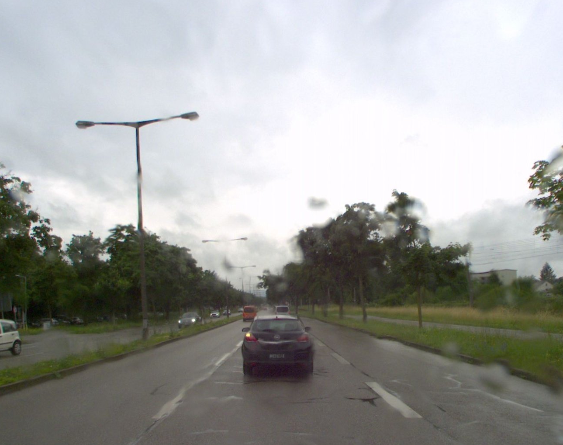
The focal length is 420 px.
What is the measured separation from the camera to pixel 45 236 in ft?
94.1

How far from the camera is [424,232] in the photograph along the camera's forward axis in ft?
64.3

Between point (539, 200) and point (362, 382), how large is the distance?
5914 mm

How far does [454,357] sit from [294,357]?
6.36 m

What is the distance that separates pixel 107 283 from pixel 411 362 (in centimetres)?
4262

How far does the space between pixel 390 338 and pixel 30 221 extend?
23963 millimetres

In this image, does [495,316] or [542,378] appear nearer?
[542,378]

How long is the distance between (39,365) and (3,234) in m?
18.5

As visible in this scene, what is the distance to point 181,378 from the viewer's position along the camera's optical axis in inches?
362

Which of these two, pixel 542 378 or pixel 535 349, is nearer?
pixel 542 378

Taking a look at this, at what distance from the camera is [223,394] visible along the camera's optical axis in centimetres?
738

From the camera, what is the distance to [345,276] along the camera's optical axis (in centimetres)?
4546

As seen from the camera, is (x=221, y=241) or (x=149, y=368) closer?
(x=149, y=368)

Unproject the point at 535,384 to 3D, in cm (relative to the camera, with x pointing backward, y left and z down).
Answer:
(-813, -514, 320)

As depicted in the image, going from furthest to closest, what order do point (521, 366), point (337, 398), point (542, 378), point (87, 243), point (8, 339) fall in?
point (87, 243) → point (8, 339) → point (521, 366) → point (542, 378) → point (337, 398)

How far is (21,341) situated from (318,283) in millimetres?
42647

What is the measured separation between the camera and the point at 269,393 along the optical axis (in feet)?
25.8

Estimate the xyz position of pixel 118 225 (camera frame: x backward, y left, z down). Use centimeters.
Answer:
(-6352, 2412, 65)

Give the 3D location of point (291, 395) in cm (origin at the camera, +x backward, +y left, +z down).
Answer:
(-754, -19, 320)

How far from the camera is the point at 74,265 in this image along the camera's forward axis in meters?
58.6

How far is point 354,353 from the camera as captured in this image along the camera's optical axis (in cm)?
1400

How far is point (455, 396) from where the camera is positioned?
7.01 meters

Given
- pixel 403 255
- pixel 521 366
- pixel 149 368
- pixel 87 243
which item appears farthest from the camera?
pixel 87 243
